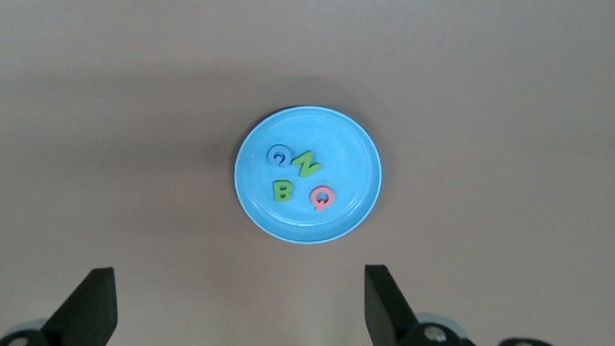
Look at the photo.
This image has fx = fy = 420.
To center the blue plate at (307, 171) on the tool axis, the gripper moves 6.9 centimeters right and 6.0 centimeters down.
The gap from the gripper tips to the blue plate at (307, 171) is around 42.4 centimeters.
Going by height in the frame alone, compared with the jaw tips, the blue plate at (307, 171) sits higher.
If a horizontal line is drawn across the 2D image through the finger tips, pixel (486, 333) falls below it.
